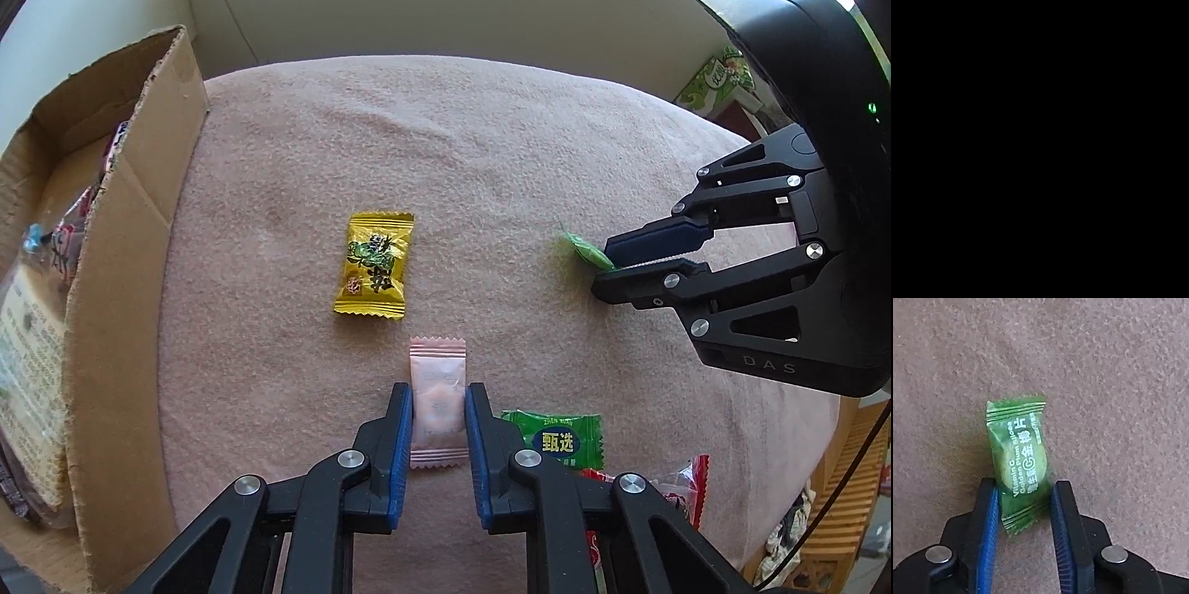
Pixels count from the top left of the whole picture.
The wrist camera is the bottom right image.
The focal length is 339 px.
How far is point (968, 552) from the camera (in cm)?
7.9
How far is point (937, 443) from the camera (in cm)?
12.8
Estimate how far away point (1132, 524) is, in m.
0.124
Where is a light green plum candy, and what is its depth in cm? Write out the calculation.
Position in the image: (1022, 467)
Edge pixels: (994, 468), (1047, 464)
Size in the image = √((1047 − 994)² + (468 − 464)²) = 53 px
True size ≈ 1.9 cm
Distance from the camera = focal length × true size ÷ size in the image = 339 × 1.9 ÷ 53 = 12.2 cm
